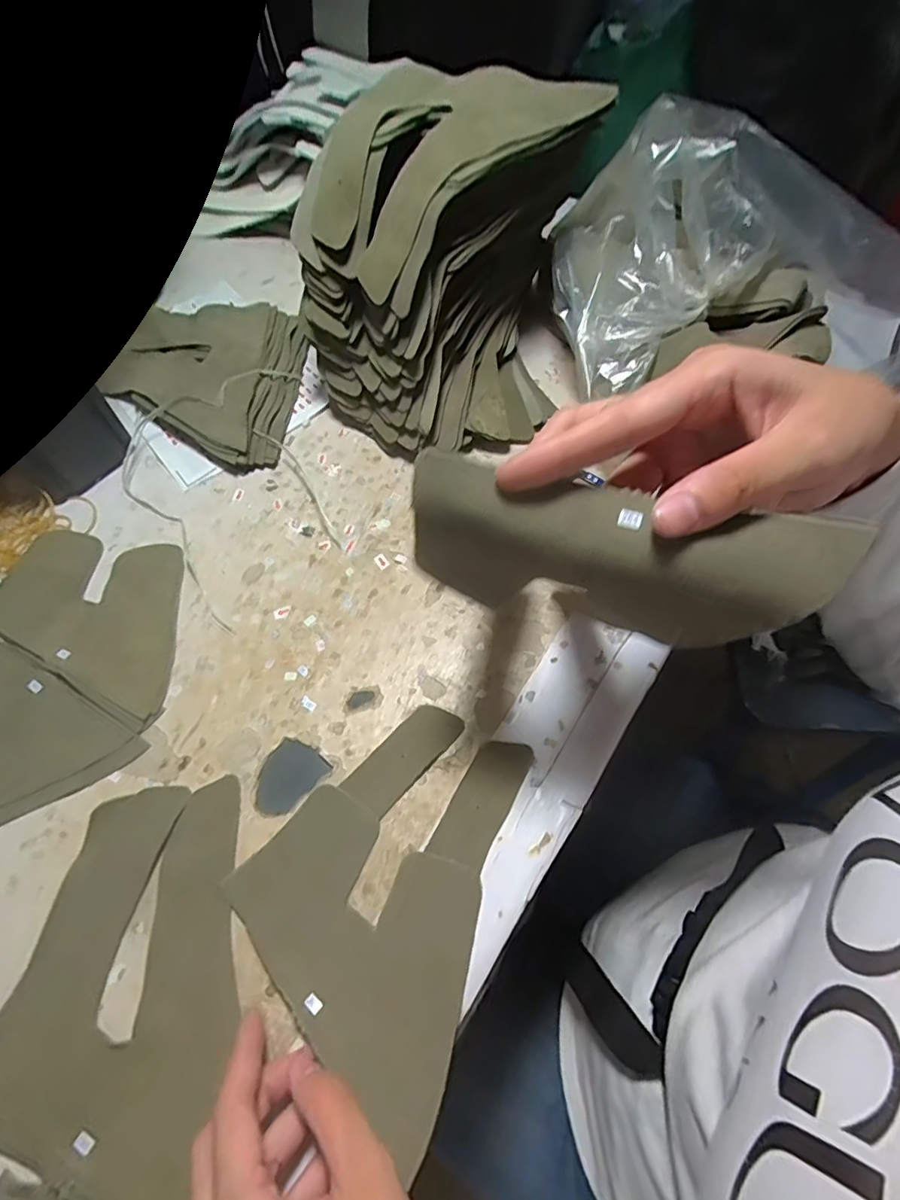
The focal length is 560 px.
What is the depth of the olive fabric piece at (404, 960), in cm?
29.0
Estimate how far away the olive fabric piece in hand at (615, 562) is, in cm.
20.6
